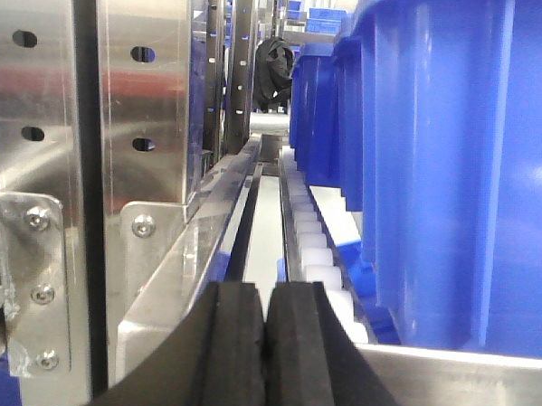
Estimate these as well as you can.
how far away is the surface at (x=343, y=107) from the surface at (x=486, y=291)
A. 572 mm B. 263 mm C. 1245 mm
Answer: B. 263 mm
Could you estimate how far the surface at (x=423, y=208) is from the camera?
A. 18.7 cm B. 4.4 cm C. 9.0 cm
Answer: A. 18.7 cm
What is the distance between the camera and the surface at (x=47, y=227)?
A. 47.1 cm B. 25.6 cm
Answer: B. 25.6 cm
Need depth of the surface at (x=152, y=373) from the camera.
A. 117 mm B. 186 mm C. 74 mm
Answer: C. 74 mm
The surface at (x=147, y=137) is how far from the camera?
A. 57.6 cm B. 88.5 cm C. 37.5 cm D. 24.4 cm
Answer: D. 24.4 cm
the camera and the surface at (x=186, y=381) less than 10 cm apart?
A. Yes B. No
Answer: A. Yes
